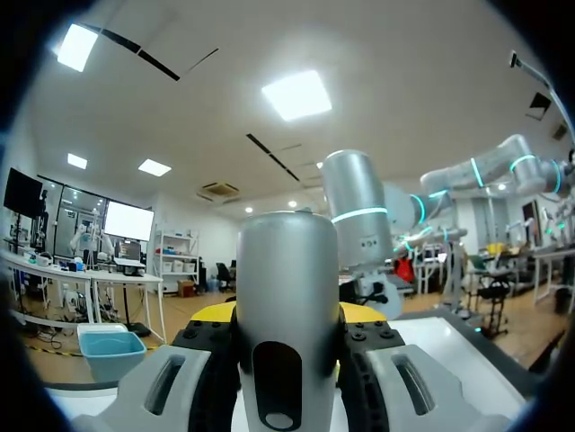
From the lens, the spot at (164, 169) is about three hundred centimetres away.
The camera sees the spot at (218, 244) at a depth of five hundred forty-four centimetres.
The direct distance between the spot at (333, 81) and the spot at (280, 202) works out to three hundred eighty-two centimetres.
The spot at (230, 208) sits five hundred thirty-nine centimetres from the camera.
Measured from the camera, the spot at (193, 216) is four hundred eighty centimetres away.
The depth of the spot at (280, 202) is five hundred thirteen centimetres.
